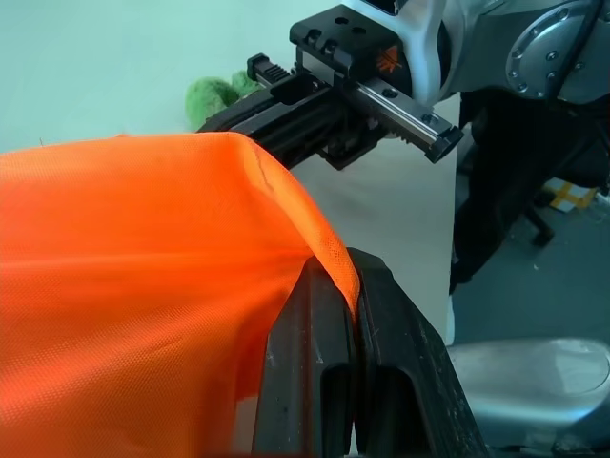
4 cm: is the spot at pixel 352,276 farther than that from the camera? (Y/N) Y
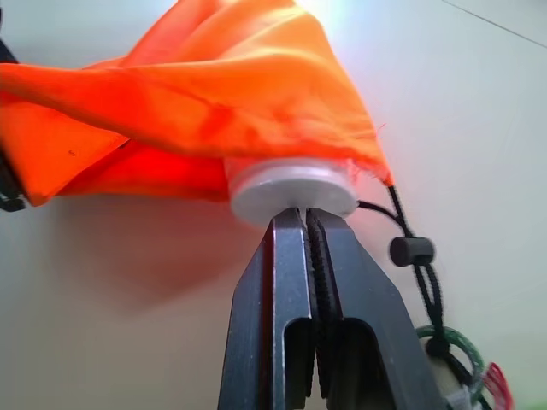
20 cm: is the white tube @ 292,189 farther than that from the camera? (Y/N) N
